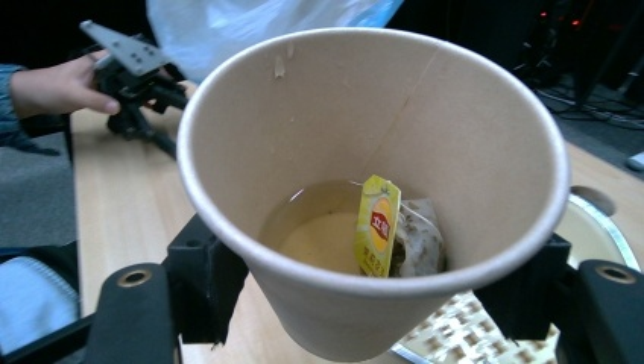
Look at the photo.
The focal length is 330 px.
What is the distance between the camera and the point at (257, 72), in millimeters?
84 mm

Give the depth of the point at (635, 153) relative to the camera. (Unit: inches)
57.3 in

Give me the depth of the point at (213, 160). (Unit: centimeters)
7.4 cm

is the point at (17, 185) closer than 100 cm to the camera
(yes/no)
no

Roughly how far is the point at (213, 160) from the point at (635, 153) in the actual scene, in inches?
78.0 in

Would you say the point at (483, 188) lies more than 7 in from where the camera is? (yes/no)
no

